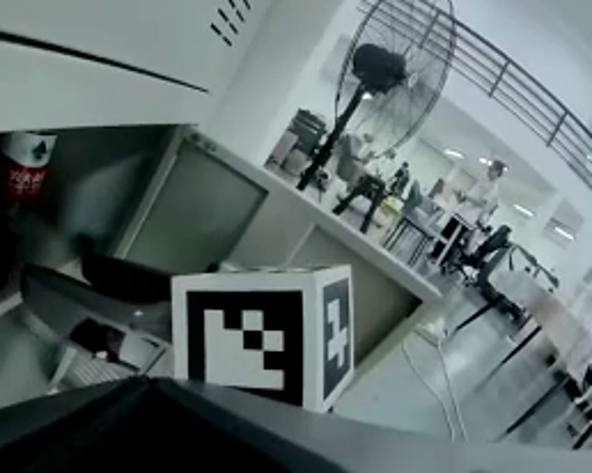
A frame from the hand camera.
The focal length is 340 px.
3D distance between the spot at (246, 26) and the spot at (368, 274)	22.1 cm
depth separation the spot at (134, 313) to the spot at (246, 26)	9.1 cm
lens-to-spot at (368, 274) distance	28.9 cm
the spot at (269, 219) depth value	28.7 cm
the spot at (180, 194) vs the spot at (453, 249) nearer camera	the spot at (180, 194)
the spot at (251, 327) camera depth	14.9 cm
